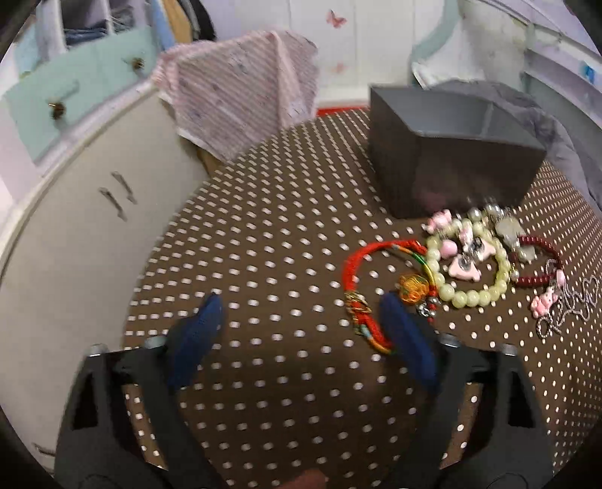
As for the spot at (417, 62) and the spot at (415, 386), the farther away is the spot at (417, 62).
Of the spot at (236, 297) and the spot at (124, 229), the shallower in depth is the spot at (236, 297).
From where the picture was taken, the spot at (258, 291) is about 5.2in away.
